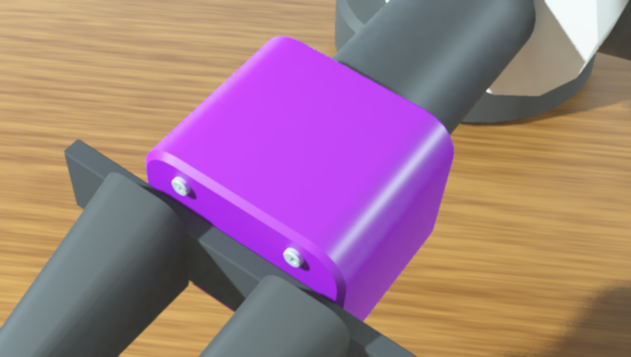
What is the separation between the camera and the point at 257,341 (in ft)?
0.699

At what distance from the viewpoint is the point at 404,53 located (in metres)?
0.266

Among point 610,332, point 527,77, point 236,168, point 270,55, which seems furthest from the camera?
point 610,332

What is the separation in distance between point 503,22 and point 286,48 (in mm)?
73

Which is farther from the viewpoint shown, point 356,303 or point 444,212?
point 444,212

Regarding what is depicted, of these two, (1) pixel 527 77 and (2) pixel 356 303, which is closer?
(2) pixel 356 303

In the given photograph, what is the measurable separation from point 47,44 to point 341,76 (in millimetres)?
303

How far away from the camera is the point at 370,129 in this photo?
9.40 inches

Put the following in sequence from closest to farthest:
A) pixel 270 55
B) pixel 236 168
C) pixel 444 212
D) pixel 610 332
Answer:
pixel 236 168
pixel 270 55
pixel 610 332
pixel 444 212

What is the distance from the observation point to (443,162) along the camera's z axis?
24.4cm

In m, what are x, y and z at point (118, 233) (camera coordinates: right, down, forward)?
(-0.047, 0.013, 0.228)

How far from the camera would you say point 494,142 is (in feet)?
1.494

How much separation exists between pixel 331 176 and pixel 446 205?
0.202 meters

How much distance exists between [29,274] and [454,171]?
0.193 metres

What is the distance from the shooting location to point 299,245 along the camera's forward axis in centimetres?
21.9

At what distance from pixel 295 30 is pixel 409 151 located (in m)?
0.298

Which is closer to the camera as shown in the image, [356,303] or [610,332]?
[356,303]

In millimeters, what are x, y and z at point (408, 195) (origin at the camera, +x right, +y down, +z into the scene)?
(23, 4, 234)

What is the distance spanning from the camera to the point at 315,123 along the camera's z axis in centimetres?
23.9

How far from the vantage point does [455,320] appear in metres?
0.376

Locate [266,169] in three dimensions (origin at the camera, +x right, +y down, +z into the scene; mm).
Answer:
(-12, -2, 229)

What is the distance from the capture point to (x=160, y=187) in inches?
9.55
